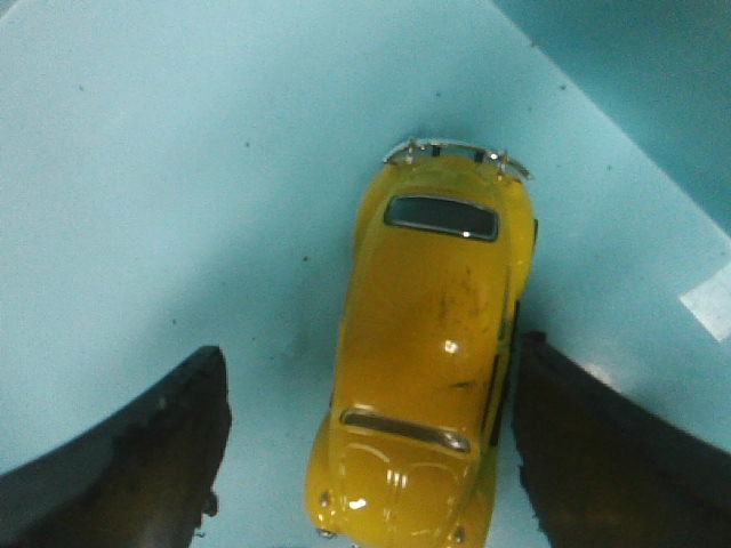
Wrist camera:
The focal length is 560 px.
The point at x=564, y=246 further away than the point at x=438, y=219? Yes
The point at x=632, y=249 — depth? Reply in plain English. Estimated at 15.3 cm.
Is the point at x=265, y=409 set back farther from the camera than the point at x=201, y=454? Yes
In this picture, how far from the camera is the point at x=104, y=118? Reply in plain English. 18.0 cm from the camera.
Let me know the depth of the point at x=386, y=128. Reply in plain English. It's roughly 16.6 cm from the lens.
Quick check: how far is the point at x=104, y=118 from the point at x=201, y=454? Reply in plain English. The distance is about 12.3 cm.
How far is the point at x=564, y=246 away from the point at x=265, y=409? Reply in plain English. roughly 9.8 cm
